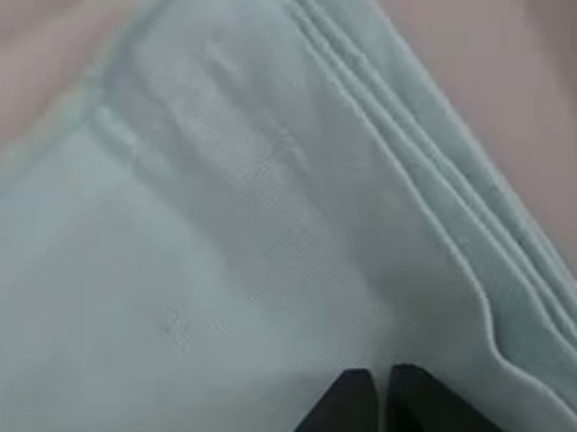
Query: How far off is the cloth at (145, 360) from whoever took this picture?
Result: Close to 119 millimeters.
Query: what's the real distance the cloth at (145, 360) to the spot at (549, 134)
Result: Around 74 millimeters.
Query: distance from camera to the spot at (308, 53)?
Result: It's 115 millimeters away.
Query: Work out whether the spot at (99, 314) or the spot at (562, 262) is the more distant one.
Result: The spot at (99, 314) lies farther out.
Query: Estimate how far from the lens the spot at (575, 9) is.
Result: 106 millimeters.
Query: How far back from the lens is the spot at (420, 44)?
Result: Its depth is about 115 millimeters.
Query: What is the depth value of the spot at (264, 424)?
Result: I'd say 113 millimeters.
